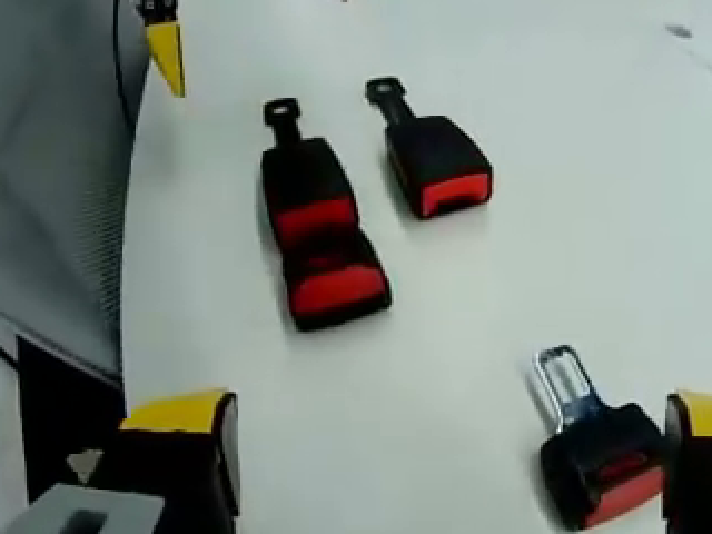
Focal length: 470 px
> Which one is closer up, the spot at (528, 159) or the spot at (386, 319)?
spot at (386, 319)
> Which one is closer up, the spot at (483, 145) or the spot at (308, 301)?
spot at (308, 301)
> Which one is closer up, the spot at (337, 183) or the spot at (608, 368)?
spot at (608, 368)
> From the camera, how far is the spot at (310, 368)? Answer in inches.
9.0
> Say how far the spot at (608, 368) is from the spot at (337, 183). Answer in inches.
7.0
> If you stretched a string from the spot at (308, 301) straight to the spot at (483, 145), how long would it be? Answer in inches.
7.2
